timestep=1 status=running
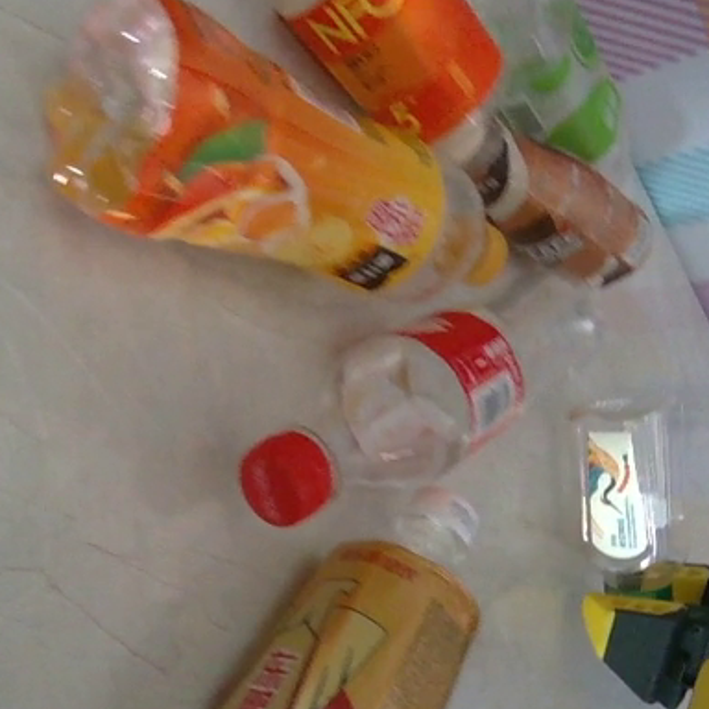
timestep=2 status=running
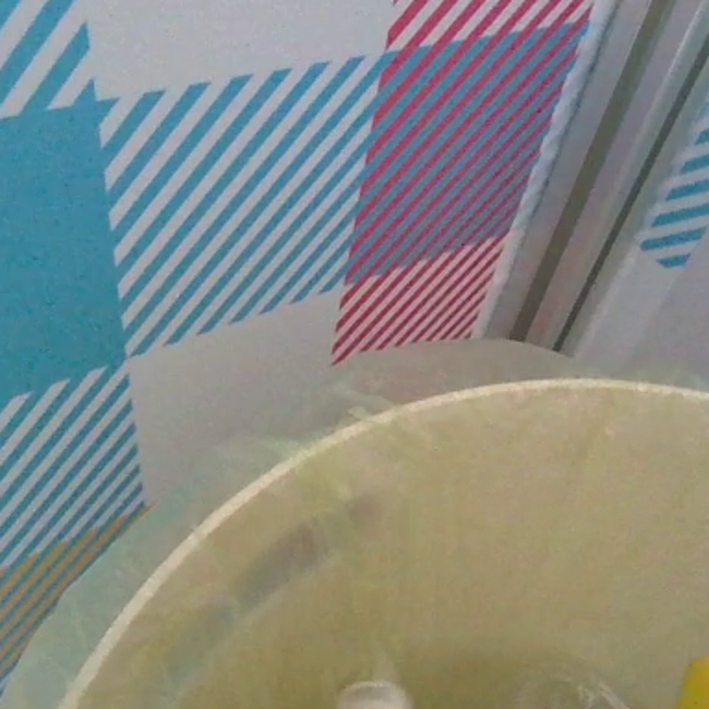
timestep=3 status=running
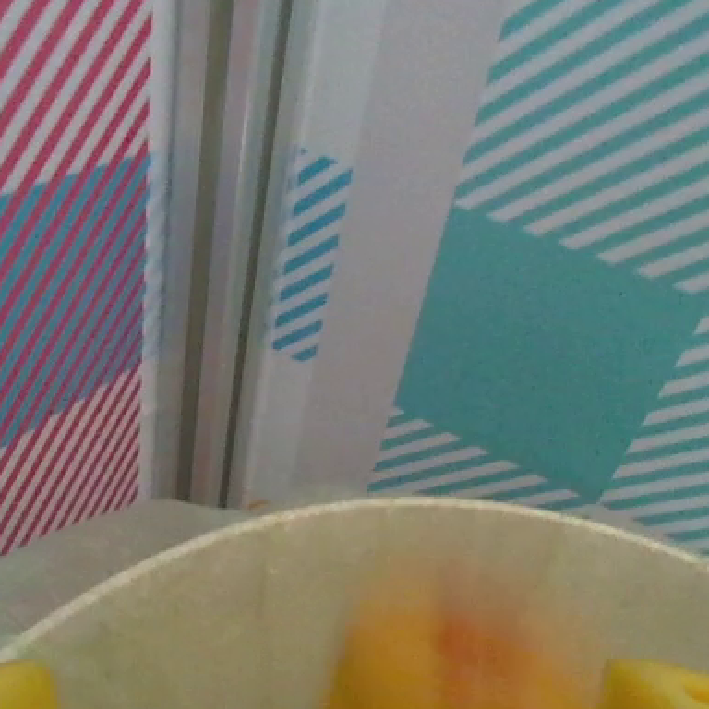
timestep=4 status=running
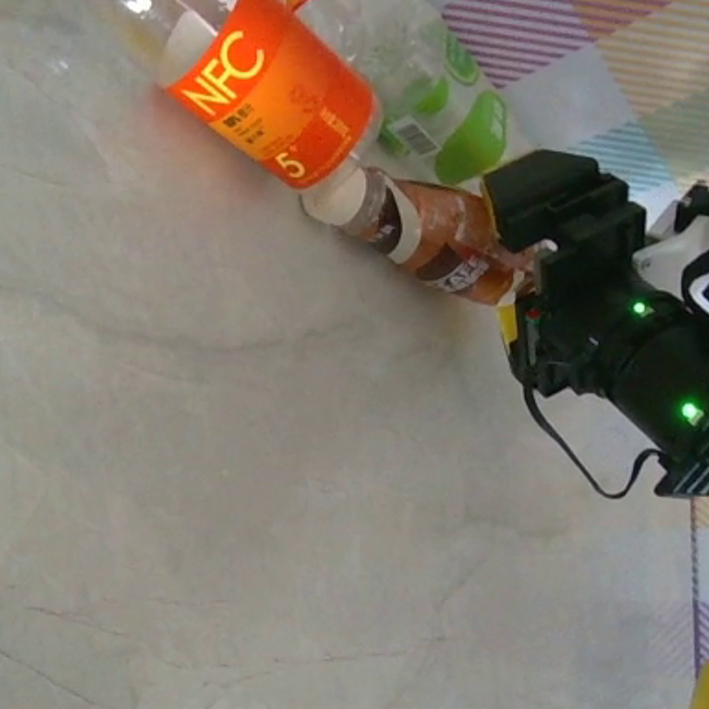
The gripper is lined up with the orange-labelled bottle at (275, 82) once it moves 1.8 cm left and 6.9 cm up.
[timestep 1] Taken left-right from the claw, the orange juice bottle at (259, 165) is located 1.7 cm left.
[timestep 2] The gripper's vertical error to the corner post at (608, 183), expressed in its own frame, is 3.3 cm up.
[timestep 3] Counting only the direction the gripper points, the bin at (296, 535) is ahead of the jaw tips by 8.0 cm.
